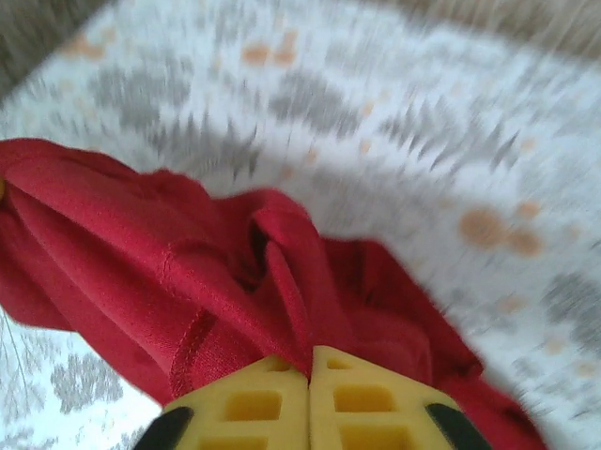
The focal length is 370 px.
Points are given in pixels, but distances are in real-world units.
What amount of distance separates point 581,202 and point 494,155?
97mm

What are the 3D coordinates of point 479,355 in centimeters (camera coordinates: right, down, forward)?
(15.5, 11.6, 32.0)

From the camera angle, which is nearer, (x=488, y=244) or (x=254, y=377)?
(x=254, y=377)

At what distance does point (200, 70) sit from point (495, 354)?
48.1 centimetres

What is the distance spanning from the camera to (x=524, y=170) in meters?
0.39

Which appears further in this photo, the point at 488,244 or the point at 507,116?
the point at 507,116

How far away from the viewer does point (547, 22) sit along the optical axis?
1.473 ft

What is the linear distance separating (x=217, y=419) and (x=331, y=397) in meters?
0.02

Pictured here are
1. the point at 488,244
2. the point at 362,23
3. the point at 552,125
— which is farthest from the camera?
the point at 362,23

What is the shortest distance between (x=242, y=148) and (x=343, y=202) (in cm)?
13.9

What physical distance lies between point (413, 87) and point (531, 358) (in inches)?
12.77

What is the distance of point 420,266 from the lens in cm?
35.9

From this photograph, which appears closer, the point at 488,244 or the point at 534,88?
the point at 488,244

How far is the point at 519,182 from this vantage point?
388 mm

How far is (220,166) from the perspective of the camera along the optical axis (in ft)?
1.40

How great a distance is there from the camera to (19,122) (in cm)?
48.5

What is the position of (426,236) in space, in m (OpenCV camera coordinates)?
(0.125, 0.012, 0.371)

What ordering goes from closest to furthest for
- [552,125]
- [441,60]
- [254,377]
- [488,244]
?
1. [254,377]
2. [488,244]
3. [552,125]
4. [441,60]

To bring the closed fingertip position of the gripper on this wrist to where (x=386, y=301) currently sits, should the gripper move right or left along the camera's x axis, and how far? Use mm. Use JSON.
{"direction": "right", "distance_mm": 76}

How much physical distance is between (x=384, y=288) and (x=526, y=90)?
308 millimetres

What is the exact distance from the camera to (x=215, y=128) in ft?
1.48

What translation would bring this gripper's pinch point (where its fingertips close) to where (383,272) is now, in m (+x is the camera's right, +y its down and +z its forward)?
(0.076, 0.010, 0.258)

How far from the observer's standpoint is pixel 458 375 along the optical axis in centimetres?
31.0

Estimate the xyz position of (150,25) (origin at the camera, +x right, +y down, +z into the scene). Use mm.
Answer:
(-229, -299, 544)

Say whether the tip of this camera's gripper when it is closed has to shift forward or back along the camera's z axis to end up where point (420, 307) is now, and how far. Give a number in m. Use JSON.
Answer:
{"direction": "forward", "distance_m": 0.239}

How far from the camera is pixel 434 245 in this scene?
367mm

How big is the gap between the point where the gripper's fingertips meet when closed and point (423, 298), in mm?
269
